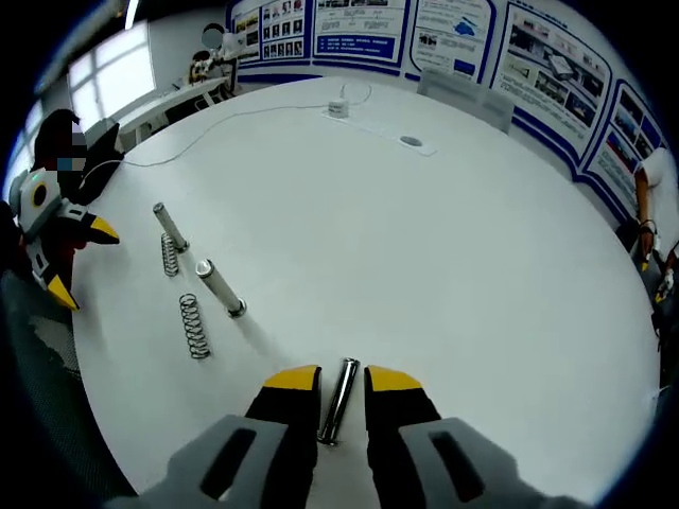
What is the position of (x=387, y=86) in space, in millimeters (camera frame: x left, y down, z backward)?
(-186, -747, -729)

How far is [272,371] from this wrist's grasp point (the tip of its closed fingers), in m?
0.06

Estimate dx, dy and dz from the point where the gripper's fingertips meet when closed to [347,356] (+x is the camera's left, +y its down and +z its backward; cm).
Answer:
(0.2, 0.4, -1.9)

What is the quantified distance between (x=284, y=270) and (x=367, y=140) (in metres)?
0.28

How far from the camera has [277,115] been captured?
0.41m

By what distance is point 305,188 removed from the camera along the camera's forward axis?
24.6 centimetres

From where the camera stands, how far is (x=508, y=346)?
149mm

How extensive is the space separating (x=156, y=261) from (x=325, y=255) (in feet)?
0.60

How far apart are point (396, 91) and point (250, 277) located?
87.2cm

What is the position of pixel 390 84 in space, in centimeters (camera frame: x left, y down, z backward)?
(-45.6, -172.4, -164.3)

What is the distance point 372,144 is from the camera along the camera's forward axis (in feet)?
1.07

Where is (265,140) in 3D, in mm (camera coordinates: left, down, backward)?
(132, -205, -323)

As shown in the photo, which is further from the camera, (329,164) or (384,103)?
(384,103)

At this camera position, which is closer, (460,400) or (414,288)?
(460,400)

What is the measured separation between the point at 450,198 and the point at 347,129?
0.23m

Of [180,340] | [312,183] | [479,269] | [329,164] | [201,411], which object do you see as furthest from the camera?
[329,164]

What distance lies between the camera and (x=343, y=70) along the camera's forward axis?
179.8 centimetres

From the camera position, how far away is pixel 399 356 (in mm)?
146

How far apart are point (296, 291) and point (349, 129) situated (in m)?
0.33

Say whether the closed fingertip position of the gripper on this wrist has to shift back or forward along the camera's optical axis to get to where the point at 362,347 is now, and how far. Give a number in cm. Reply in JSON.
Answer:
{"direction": "forward", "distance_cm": 2.3}

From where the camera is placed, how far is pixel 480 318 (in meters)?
0.16

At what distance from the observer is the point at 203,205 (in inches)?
8.84

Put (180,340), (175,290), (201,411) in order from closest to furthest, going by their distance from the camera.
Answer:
1. (201,411)
2. (180,340)
3. (175,290)

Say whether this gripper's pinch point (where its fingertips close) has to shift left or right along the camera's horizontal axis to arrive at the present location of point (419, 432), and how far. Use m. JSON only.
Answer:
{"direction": "right", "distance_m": 0.018}

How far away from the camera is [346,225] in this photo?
0.704ft

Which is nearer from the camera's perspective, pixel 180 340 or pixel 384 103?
pixel 180 340

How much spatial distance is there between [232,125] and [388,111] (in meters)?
0.37
